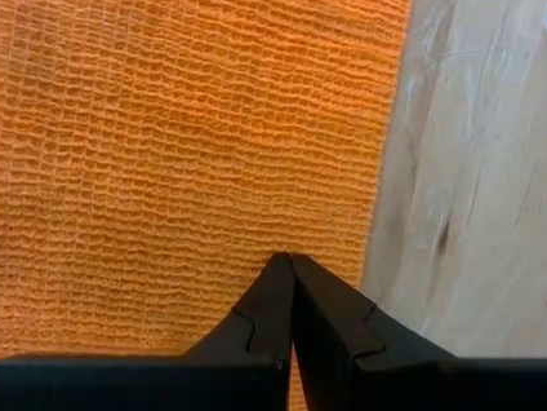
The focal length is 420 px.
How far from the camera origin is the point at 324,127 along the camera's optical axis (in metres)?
0.108

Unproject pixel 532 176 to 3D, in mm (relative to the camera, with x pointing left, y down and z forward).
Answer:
(-78, -9, 129)

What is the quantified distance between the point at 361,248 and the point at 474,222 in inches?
1.48

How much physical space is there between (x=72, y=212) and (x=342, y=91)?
0.071 metres

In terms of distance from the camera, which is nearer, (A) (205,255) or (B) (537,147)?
(A) (205,255)

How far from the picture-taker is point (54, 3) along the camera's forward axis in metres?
0.085

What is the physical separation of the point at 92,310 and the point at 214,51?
0.068 metres

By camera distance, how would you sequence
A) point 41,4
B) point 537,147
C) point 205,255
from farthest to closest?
point 537,147 > point 205,255 > point 41,4

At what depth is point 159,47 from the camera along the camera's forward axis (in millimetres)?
93

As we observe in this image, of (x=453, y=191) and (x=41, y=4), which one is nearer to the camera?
(x=41, y=4)

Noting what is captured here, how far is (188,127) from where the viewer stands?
3.88 inches

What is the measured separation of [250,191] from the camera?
0.105 m

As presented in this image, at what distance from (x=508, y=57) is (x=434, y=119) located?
2.9cm

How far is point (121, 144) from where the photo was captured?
9.4 centimetres

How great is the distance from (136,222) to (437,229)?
0.275 feet

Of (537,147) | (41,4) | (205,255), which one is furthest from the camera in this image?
(537,147)

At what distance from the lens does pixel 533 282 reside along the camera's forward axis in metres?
0.137

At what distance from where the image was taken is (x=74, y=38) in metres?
0.087

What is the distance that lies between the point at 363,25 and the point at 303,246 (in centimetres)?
5.8

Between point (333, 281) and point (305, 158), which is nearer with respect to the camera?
point (333, 281)

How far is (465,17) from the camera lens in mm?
113

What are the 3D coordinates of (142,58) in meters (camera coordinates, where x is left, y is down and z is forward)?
(0.029, -0.033, 0.092)

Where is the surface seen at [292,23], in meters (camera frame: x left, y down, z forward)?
(-0.004, -0.044, 0.101)
